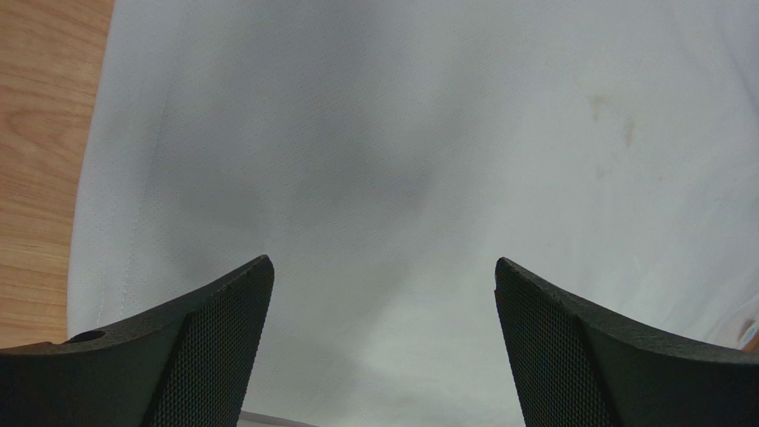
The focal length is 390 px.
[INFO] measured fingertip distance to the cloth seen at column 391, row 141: 5 centimetres
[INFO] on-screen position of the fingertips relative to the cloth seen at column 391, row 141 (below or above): below
